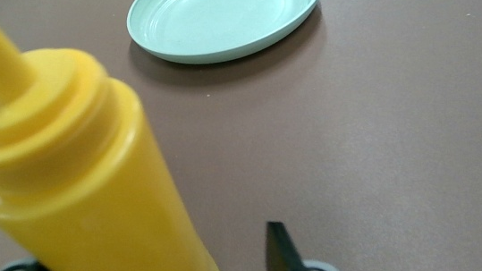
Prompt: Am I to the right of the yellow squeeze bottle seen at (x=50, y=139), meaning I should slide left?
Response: yes

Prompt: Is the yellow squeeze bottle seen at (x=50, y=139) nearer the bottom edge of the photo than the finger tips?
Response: no

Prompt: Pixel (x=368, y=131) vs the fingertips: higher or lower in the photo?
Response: higher

